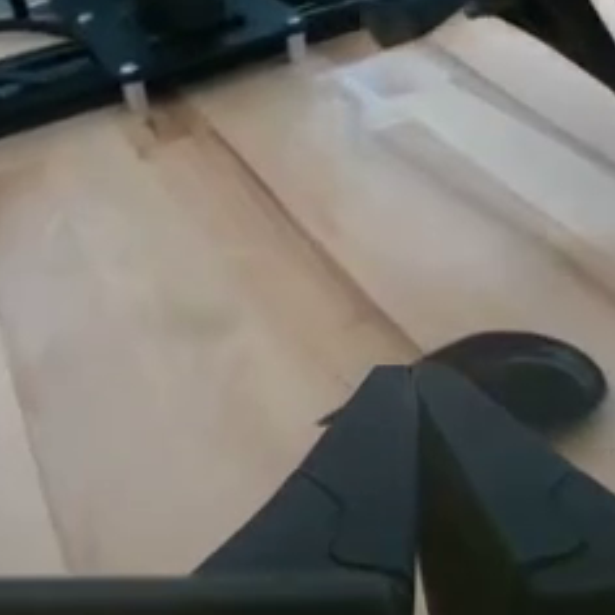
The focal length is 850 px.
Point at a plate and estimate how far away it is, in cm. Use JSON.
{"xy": [522, 379], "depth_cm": 28.2}
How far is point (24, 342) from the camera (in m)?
0.339
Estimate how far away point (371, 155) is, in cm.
42.9
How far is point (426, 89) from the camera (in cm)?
48.3
